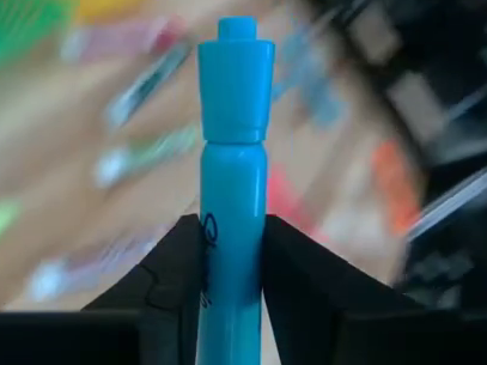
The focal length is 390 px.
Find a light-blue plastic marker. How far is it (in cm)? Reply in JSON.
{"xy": [236, 56], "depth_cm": 8.4}
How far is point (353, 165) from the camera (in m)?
0.498
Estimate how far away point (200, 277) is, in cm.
8.7
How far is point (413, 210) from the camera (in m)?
0.563
